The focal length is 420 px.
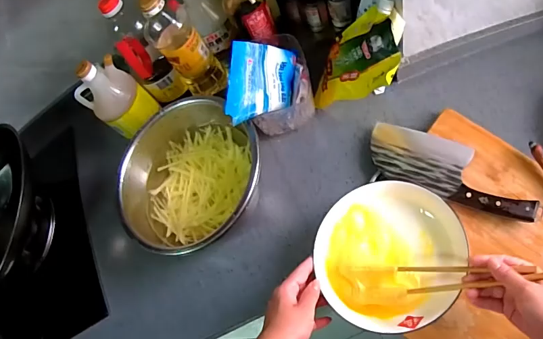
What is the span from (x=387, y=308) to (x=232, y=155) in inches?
12.92

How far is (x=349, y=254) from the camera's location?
540 millimetres

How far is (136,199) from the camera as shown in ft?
2.126

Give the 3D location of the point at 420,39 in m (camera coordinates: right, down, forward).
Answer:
(0.222, -0.212, 0.609)

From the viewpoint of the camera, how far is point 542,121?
0.577 metres

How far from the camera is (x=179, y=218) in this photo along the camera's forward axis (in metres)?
0.645

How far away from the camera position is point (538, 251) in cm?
48.6

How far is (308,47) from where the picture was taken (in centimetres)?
81.3

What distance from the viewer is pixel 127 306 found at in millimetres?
659

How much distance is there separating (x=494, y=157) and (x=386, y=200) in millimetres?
180

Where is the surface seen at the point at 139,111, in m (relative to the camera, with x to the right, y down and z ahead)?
(-0.231, -0.103, 0.689)

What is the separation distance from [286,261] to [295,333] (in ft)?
0.544

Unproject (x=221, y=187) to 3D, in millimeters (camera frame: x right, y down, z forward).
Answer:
(-77, 26, 641)

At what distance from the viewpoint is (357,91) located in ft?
2.042

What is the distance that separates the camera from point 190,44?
0.625 m
